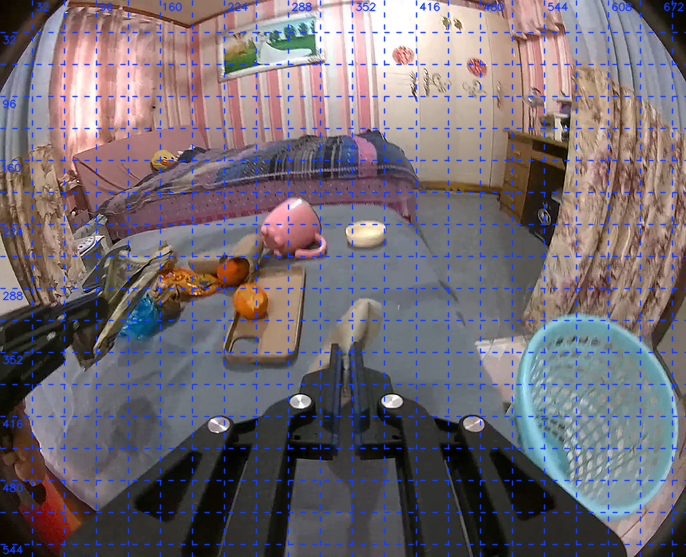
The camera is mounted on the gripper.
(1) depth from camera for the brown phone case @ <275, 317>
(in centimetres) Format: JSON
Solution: {"estimate_cm": 27.4}
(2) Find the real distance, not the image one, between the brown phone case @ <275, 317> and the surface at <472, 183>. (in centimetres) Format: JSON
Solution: {"estimate_cm": 275.7}
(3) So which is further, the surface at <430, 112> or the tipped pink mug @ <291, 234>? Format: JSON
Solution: {"estimate": "surface at <430, 112>"}
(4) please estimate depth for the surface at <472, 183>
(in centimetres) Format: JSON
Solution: {"estimate_cm": 238.8}
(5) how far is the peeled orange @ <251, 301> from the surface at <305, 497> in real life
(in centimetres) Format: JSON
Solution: {"estimate_cm": 19.3}
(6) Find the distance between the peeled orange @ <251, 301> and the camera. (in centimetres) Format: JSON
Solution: {"estimate_cm": 26.2}
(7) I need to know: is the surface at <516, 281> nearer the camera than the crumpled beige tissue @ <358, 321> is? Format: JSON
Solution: {"estimate": false}
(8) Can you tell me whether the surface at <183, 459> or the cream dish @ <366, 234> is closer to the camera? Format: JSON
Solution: {"estimate": "surface at <183, 459>"}
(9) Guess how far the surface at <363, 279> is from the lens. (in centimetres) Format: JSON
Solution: {"estimate_cm": 32.0}
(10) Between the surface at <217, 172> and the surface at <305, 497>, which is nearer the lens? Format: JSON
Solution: {"estimate": "surface at <305, 497>"}
